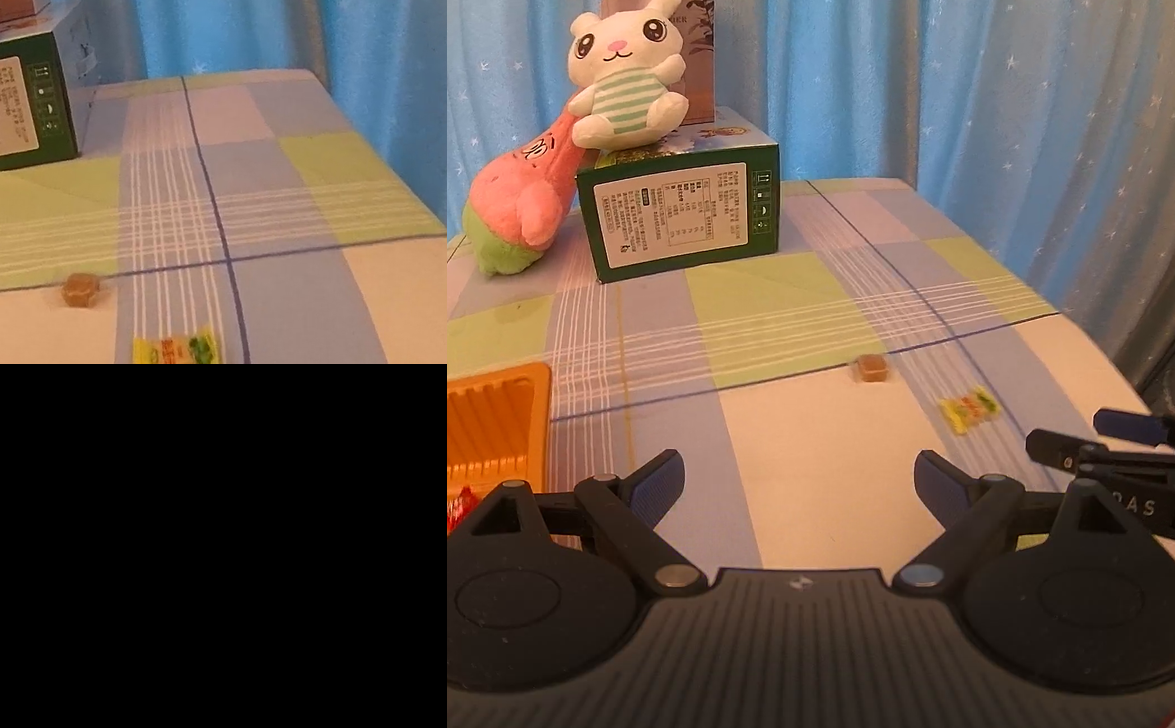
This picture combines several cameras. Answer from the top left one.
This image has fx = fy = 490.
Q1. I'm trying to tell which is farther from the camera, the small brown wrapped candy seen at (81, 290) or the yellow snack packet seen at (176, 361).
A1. the small brown wrapped candy

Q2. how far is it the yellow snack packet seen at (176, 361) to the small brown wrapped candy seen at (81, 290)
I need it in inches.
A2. 3.5in

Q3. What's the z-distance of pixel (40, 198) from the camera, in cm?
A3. 41.1cm

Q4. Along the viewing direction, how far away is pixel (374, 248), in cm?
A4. 33.5cm

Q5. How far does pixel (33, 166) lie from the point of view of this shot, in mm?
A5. 465mm

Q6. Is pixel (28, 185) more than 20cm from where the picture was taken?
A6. yes

